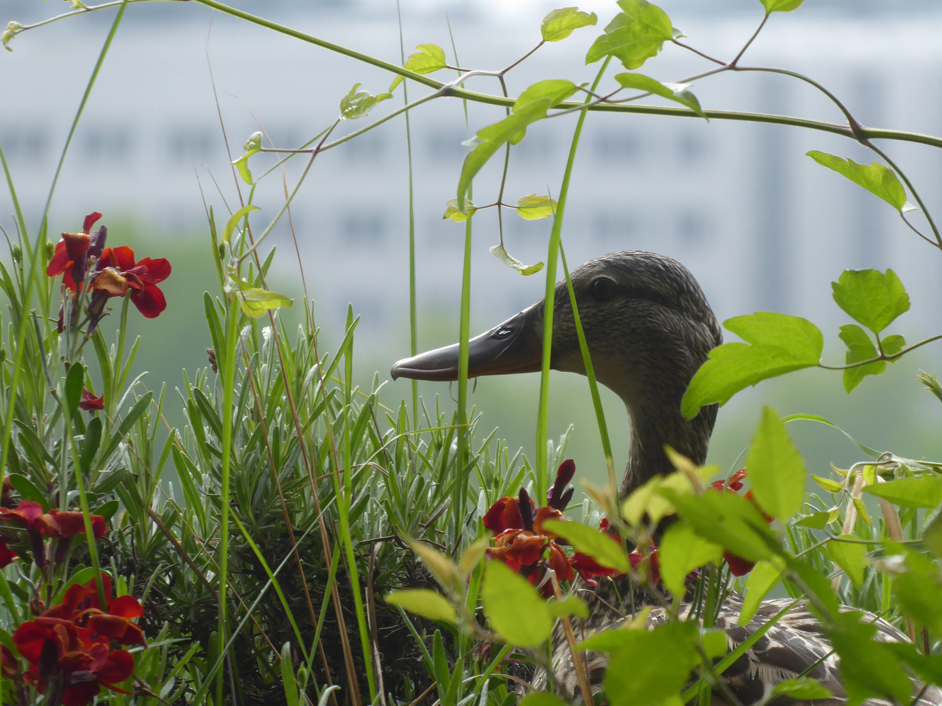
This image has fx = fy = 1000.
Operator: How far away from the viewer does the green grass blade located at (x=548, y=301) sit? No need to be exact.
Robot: 38 centimeters
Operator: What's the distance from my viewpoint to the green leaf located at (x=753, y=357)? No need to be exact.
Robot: 31 centimeters
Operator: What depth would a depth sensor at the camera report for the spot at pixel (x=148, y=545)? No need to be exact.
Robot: 50 centimeters
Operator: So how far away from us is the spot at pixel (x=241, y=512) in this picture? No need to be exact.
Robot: 49 centimeters
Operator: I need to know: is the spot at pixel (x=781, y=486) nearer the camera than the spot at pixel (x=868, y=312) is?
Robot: Yes
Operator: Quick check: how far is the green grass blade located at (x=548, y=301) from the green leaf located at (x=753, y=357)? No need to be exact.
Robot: 9 centimeters
